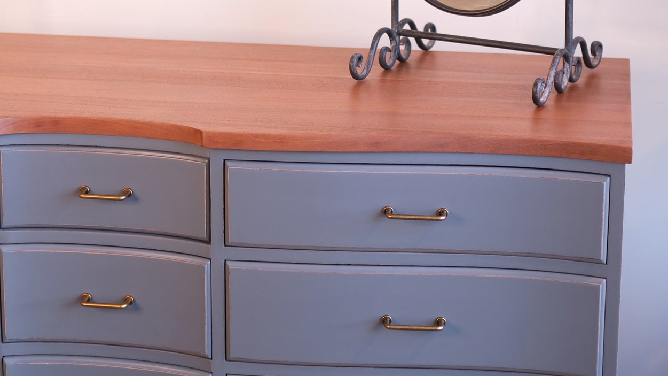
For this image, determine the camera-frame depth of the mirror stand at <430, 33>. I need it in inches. 76.3 inches or so.
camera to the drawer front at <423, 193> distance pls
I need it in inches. The drawer front at <423, 193> sits about 64.8 inches away.
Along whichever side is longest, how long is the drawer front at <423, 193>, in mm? 476 millimetres.
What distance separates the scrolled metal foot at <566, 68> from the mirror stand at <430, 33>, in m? About 0.221 metres apart.
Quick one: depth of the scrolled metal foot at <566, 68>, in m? I'd estimate 1.812 metres.
